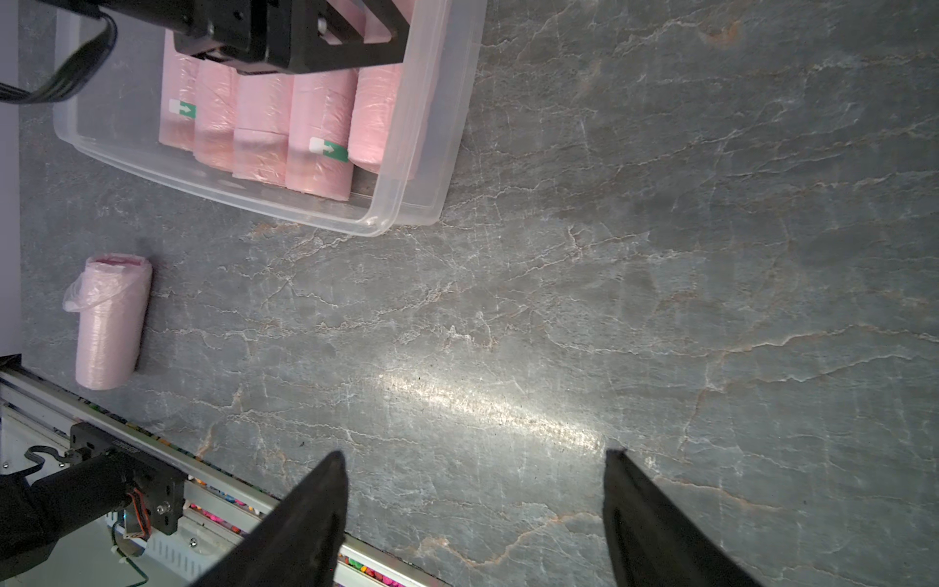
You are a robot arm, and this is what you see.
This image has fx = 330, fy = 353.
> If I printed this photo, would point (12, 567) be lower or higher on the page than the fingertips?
lower
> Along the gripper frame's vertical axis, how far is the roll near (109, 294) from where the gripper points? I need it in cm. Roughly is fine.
down 6 cm
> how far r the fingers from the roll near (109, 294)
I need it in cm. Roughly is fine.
about 43 cm
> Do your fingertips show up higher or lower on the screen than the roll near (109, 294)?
lower
